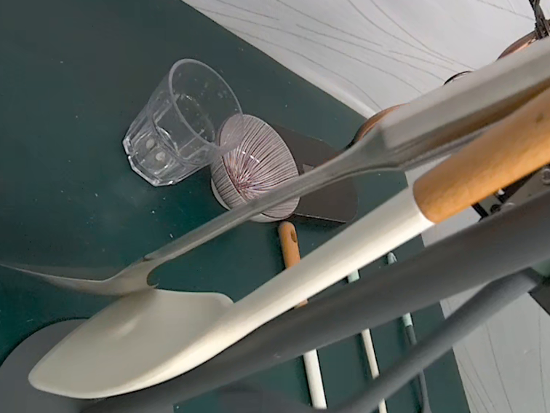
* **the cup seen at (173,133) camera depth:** 16.3 inches
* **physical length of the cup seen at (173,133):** 4.4 inches
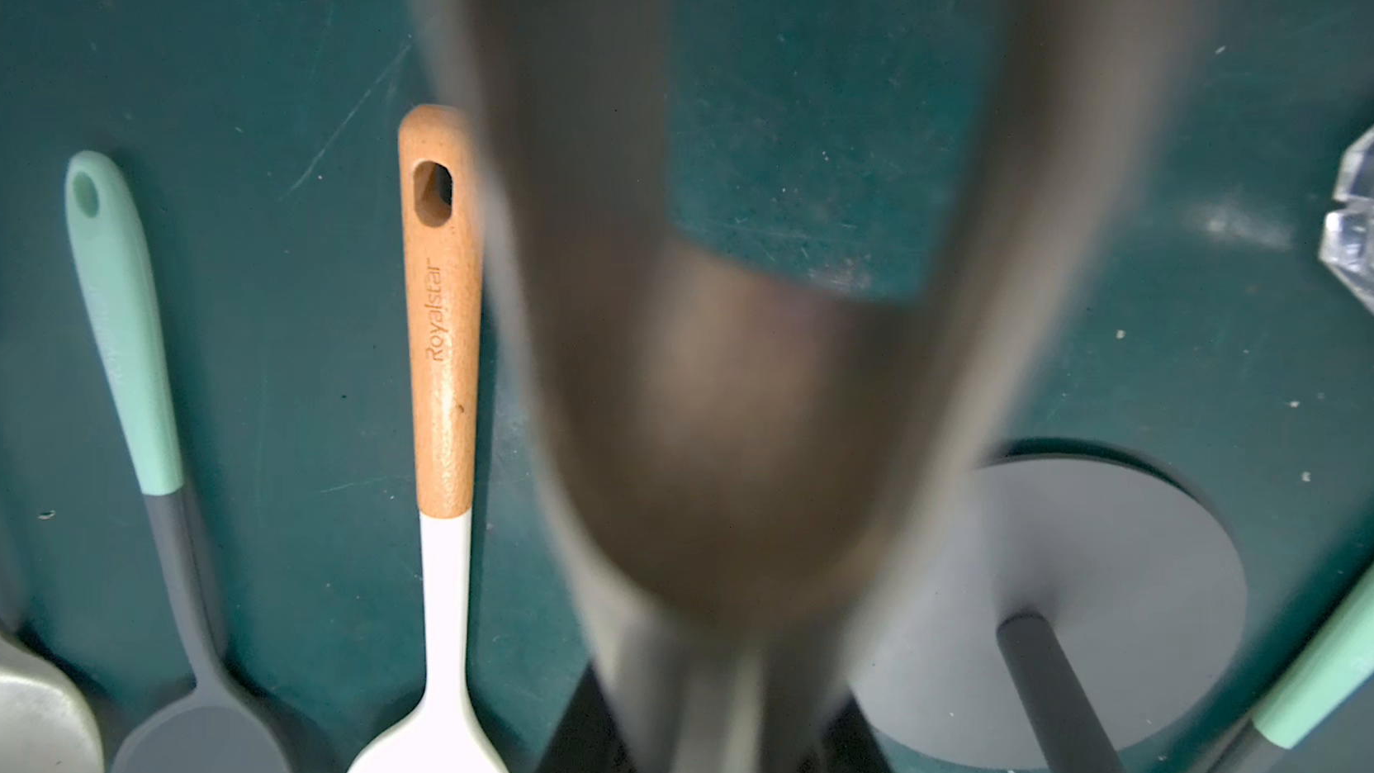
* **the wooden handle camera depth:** 5.6 inches
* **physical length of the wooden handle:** 4.9 inches
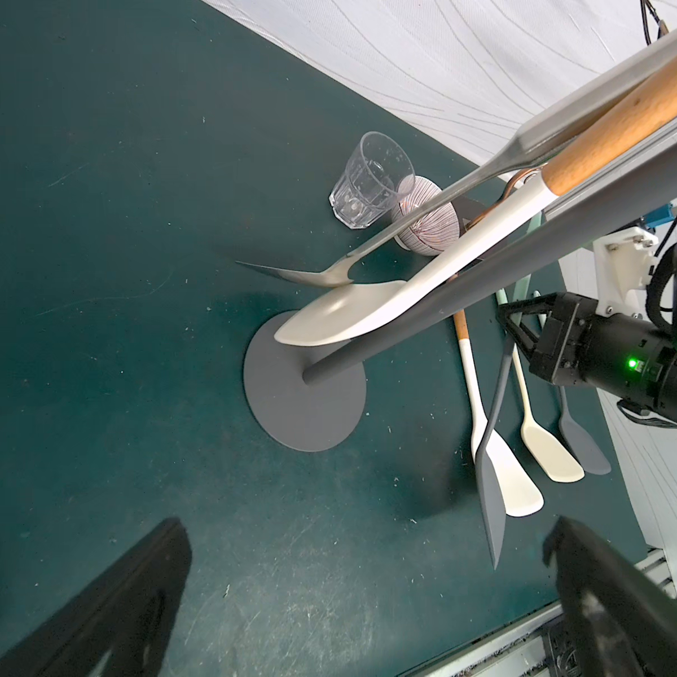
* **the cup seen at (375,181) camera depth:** 17.1 inches
